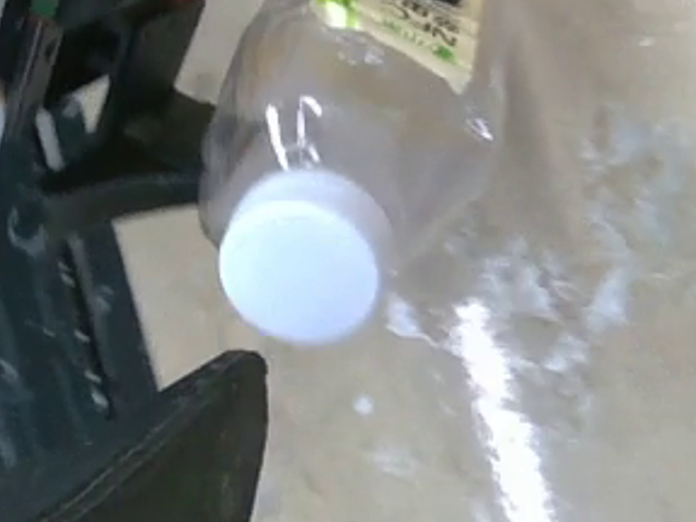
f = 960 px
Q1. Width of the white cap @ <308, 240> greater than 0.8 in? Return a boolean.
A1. True

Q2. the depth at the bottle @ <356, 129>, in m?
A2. 0.251 m

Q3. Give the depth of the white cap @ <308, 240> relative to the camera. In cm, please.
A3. 21.9 cm

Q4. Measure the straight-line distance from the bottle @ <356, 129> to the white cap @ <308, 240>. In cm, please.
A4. 4.4 cm

